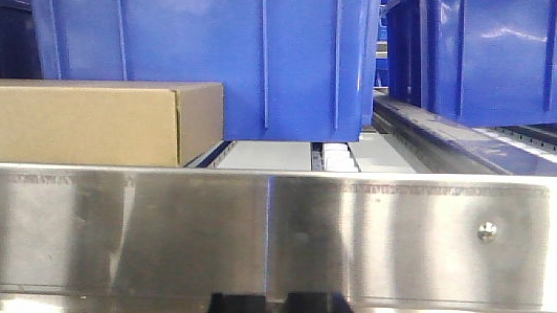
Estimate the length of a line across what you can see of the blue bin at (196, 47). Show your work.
Actual size ≈ 30.1 cm
Edge pixels: (38, 47), (375, 47)
Apparent size = 375 − 38 = 337 px
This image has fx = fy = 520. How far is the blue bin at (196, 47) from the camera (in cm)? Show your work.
Depth = focal length × actual size / apparent size = 520 × 30.1 / 337 = 46.4 cm
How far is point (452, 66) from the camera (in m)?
0.60
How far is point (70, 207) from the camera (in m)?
0.26
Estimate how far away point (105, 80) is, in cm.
42.6
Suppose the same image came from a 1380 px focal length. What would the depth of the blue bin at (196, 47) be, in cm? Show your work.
Depth = focal length × actual size / apparent size = 1380 × 30.1 / 337 = 123.3 cm
